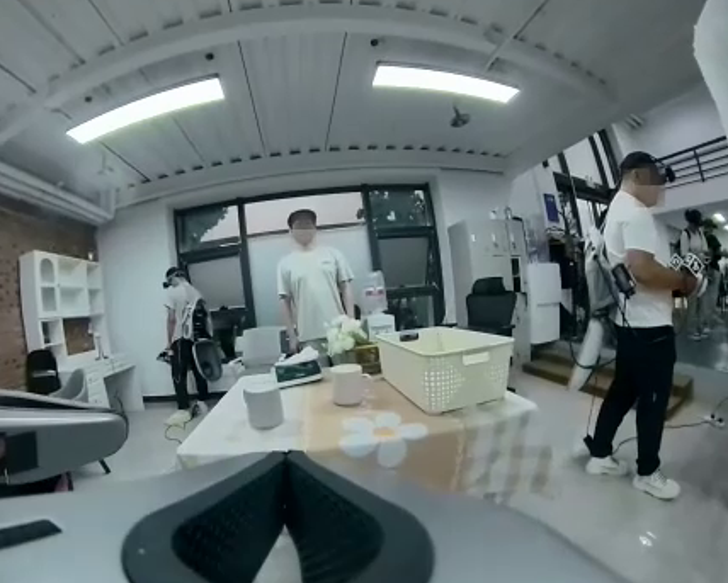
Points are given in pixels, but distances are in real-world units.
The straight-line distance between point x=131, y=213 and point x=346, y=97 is 2.91 m.
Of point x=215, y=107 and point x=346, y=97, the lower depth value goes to point x=215, y=107.
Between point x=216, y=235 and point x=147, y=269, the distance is 1.02 m.
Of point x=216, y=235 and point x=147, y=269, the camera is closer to point x=147, y=269.
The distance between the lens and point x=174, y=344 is 2.07 m.
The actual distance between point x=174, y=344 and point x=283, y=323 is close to 1.41 m.
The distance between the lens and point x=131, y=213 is 2.43 m.
